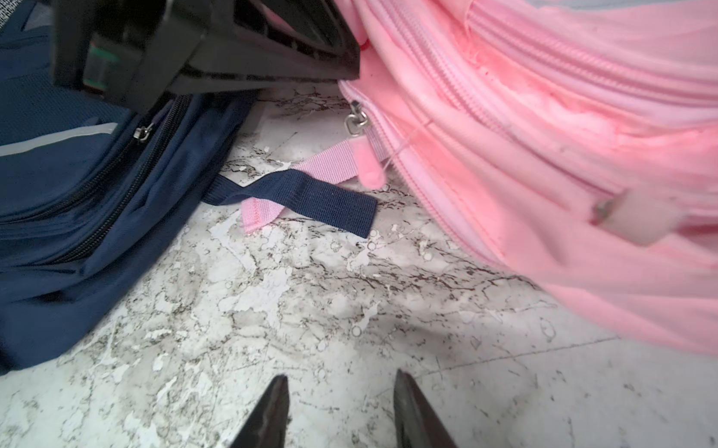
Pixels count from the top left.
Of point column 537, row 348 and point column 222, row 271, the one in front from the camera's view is point column 537, row 348.
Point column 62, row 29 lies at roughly 63 millimeters from the camera.
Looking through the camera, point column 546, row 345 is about 140 millimeters away.
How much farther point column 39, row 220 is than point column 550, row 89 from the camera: 61 millimeters.
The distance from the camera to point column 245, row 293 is 176 millimeters.
